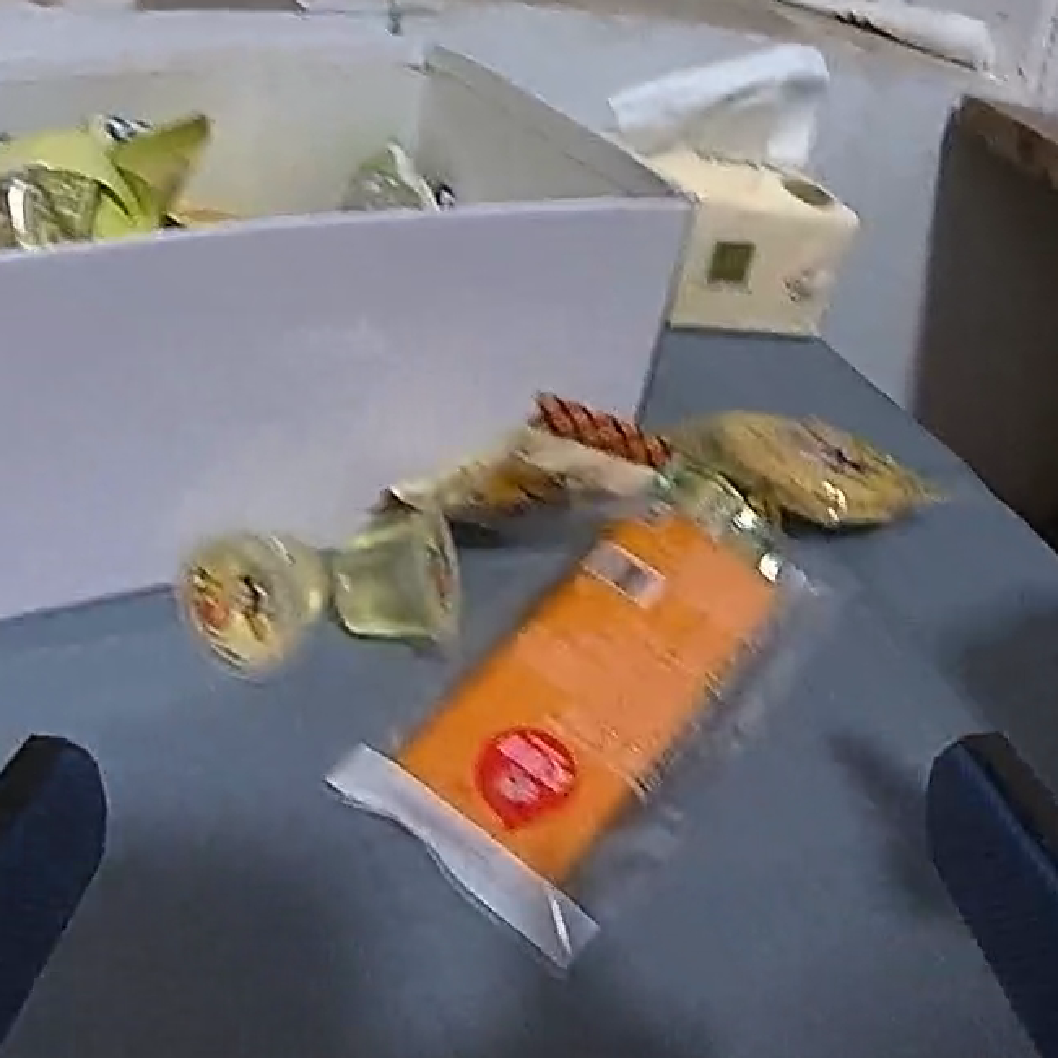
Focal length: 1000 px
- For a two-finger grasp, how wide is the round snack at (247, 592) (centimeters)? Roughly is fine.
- Approx. 4 cm
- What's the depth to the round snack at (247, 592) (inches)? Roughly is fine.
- Approx. 11 in
